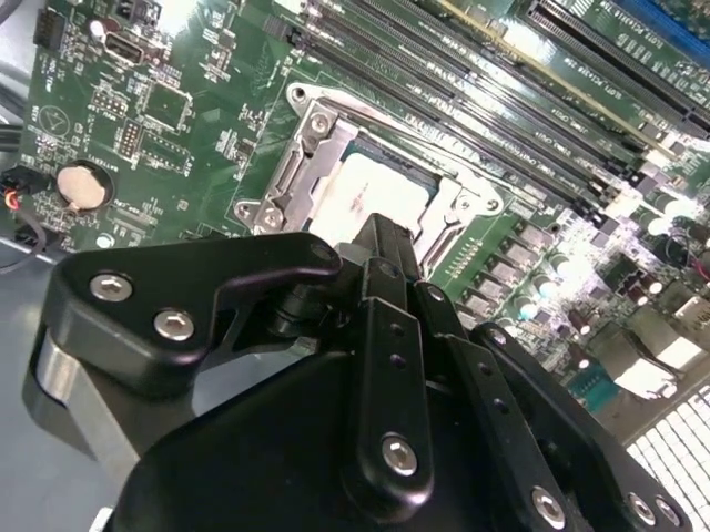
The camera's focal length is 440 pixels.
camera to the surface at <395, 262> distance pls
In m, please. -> 0.134m
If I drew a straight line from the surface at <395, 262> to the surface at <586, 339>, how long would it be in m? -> 0.152m
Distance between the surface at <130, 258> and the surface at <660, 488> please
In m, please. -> 0.109m
